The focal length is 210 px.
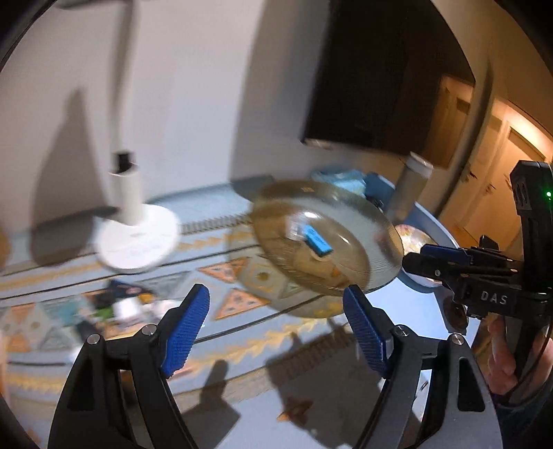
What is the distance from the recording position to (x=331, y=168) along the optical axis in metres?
0.568

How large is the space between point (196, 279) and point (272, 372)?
0.164 metres

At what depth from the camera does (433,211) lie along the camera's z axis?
55.48 inches

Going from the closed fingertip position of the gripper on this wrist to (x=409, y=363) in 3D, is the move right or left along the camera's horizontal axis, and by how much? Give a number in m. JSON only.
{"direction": "right", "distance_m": 0.047}

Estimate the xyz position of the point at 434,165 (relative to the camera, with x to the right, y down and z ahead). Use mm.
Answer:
(668, -270, 664)

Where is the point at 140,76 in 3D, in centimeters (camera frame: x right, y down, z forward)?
(-21.3, -24.8, 22.2)

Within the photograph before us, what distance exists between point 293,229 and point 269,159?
19.1cm

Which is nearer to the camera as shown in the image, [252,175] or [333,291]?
[333,291]

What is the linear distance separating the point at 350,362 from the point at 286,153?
434 millimetres

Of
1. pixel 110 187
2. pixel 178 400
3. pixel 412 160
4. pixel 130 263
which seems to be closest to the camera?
pixel 178 400

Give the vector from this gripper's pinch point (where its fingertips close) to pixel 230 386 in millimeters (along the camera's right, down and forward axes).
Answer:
(-48, 138, 56)

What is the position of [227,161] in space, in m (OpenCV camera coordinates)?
(-0.095, -0.144, 0.416)

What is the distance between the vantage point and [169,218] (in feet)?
1.125

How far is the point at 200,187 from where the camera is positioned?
1.394ft

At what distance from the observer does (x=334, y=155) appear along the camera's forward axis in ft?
1.779

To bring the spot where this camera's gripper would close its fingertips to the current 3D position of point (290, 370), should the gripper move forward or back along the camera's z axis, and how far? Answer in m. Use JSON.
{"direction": "forward", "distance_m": 0.082}

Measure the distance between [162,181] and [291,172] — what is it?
0.305 m

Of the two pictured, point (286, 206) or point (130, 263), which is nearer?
point (130, 263)

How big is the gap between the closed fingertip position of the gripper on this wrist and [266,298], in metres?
0.169

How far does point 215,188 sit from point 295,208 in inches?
6.98

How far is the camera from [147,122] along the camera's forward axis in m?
0.283

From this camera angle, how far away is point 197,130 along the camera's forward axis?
1.121 ft

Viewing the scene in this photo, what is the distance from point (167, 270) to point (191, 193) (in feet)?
0.636

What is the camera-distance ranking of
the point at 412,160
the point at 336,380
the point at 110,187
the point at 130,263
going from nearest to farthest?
the point at 336,380
the point at 130,263
the point at 110,187
the point at 412,160

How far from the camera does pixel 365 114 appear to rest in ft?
1.169

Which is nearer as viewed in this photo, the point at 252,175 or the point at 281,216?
the point at 281,216

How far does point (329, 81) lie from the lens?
282mm
